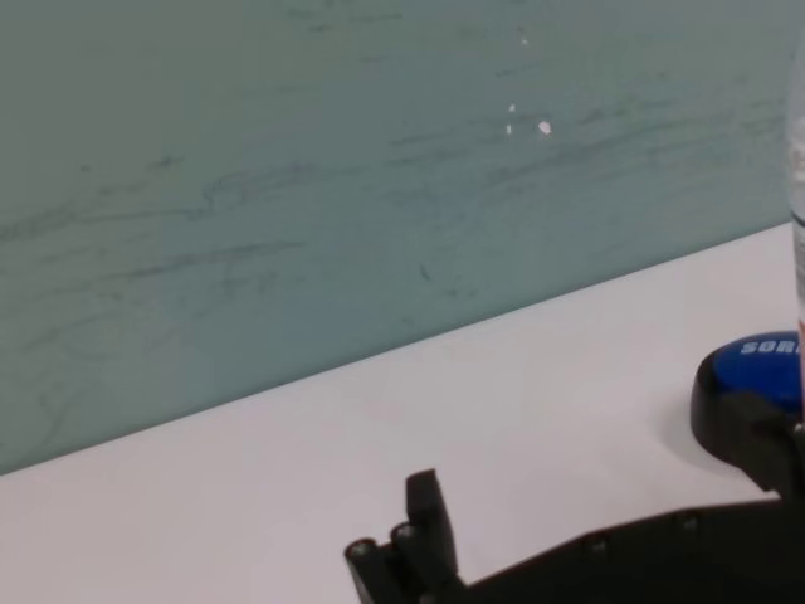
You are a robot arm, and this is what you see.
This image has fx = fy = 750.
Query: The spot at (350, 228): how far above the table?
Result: 9.3 centimetres
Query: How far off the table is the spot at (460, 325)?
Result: 0.0 centimetres
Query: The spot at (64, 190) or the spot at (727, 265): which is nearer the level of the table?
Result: The spot at (727, 265)
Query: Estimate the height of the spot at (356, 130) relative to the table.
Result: 15.3 centimetres
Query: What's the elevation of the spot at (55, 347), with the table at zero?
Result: 7.1 centimetres
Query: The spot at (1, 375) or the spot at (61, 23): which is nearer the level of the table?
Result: The spot at (1, 375)
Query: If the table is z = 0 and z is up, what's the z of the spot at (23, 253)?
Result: 13.1 centimetres
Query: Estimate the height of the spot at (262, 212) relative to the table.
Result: 11.8 centimetres
